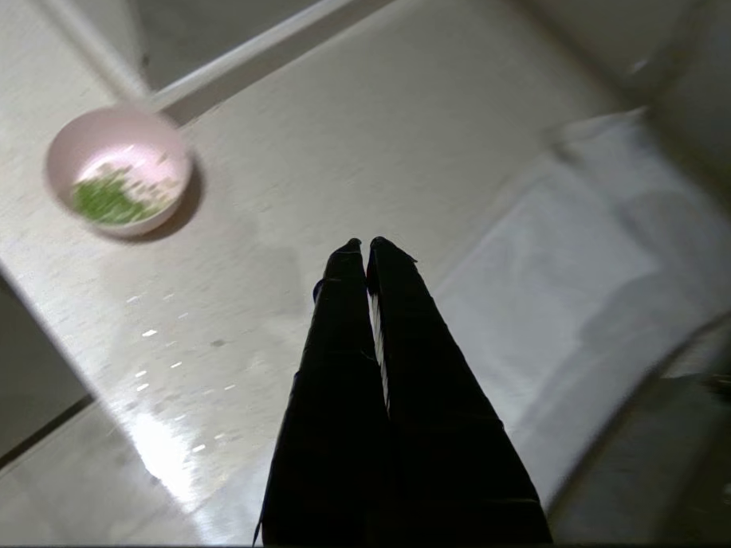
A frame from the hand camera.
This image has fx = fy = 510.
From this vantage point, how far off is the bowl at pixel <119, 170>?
0.465m.
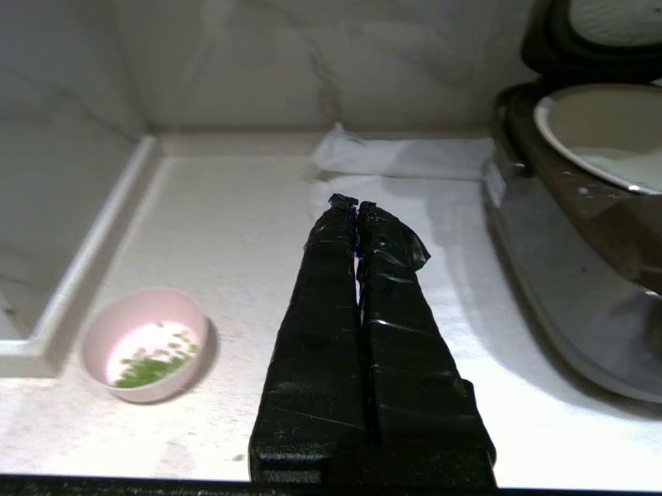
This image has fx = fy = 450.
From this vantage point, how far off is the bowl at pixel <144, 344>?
0.453m.
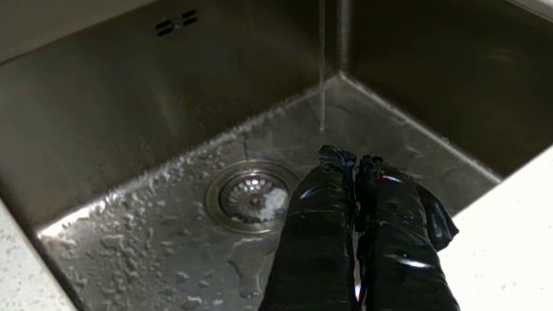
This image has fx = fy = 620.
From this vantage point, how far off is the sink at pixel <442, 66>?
0.732m.
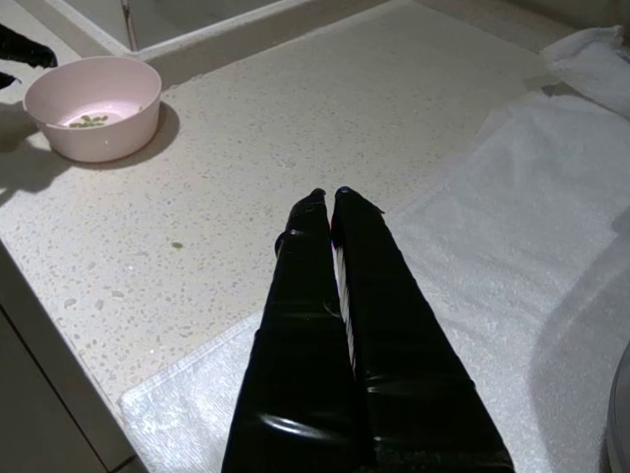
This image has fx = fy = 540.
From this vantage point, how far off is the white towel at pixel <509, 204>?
0.441m.
